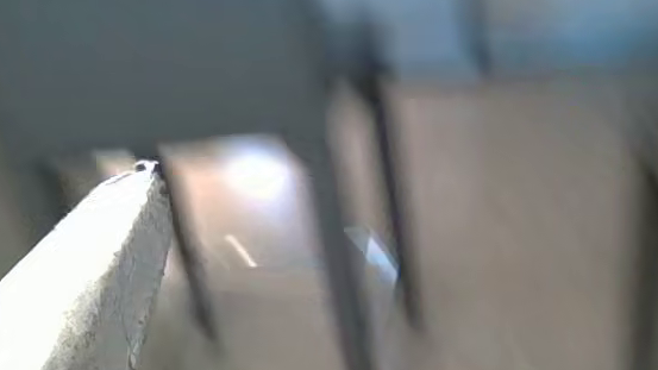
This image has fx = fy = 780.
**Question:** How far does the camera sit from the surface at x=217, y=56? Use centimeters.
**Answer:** Roughly 75.6 cm

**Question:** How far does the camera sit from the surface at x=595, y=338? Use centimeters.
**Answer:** Roughly 128.7 cm

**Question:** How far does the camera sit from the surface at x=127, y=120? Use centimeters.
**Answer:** Roughly 80.4 cm

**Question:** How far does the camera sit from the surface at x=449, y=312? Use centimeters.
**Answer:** Roughly 142.4 cm

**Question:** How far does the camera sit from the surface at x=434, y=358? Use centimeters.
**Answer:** Roughly 130.8 cm

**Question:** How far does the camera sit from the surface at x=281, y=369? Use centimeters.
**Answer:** Roughly 134.4 cm

